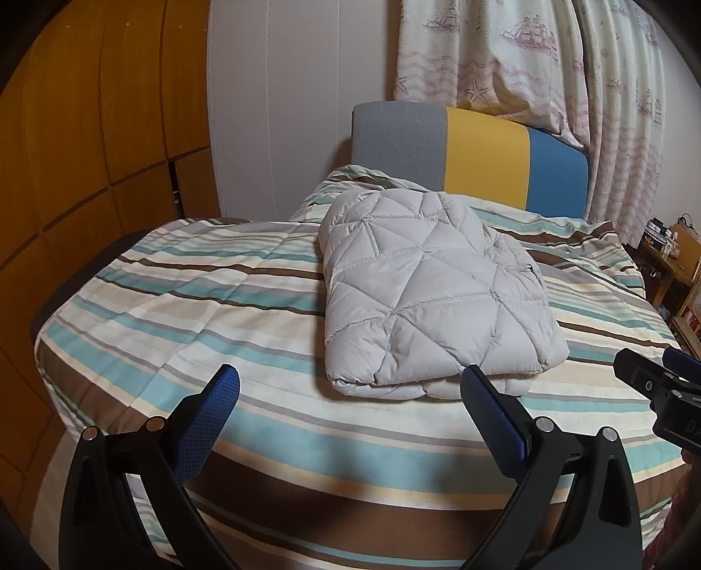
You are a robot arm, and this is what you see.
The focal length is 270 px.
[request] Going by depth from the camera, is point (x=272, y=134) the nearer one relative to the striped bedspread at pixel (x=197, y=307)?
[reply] no
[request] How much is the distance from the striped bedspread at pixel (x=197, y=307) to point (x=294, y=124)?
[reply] Just about 1246 mm.
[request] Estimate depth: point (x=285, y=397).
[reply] Roughly 264 mm from the viewpoint.
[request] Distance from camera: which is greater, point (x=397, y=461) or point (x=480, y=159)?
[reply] That would be point (x=480, y=159).
